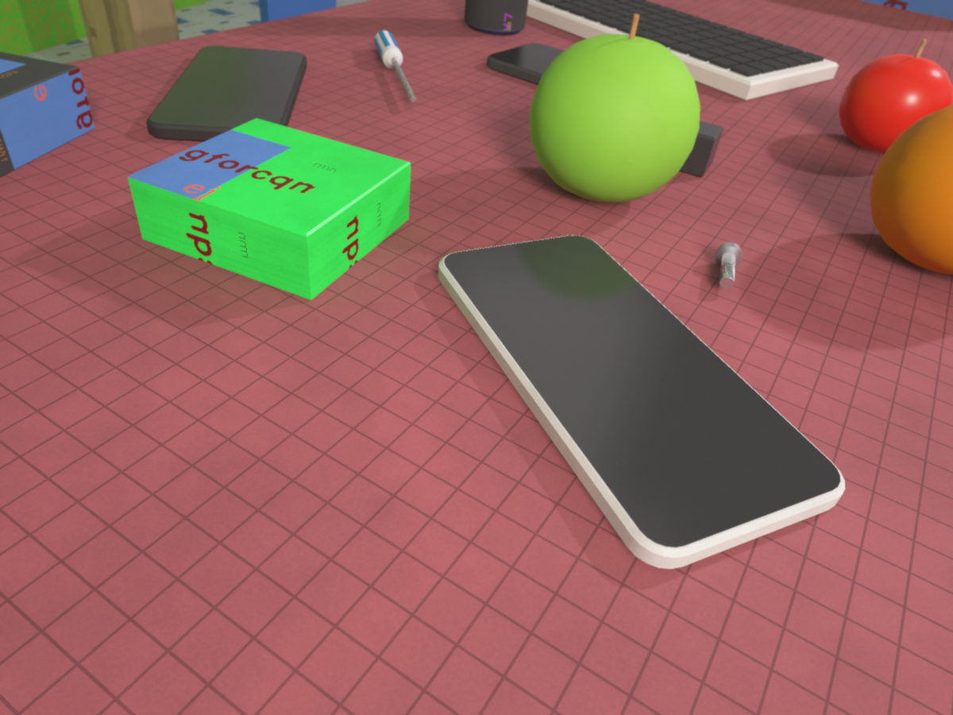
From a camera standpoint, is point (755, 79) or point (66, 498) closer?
point (66, 498)

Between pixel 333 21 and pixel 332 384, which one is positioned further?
pixel 333 21

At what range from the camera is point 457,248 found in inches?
11.66

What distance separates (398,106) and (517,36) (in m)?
0.212

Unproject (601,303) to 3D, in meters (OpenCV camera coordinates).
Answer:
(0.048, -0.021, 0.259)

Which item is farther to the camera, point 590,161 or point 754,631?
point 590,161

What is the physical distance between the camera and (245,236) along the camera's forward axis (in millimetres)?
250

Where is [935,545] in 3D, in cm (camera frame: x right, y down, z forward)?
(13.1, 5.4, 19.4)

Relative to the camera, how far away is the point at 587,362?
23.0 cm

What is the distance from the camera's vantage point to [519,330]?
24.1 cm

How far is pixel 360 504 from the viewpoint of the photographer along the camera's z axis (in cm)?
18.6

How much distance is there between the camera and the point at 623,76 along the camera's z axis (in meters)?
0.292

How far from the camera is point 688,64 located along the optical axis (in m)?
0.522

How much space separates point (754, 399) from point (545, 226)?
136 millimetres

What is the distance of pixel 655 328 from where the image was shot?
0.250m

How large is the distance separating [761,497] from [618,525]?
4.3 centimetres

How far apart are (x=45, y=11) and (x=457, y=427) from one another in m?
3.642
